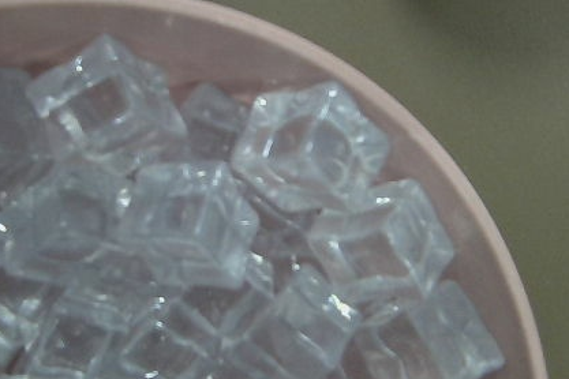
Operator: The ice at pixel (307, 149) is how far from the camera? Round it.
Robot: approximately 0.13m
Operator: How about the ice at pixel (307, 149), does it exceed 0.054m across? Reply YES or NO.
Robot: NO
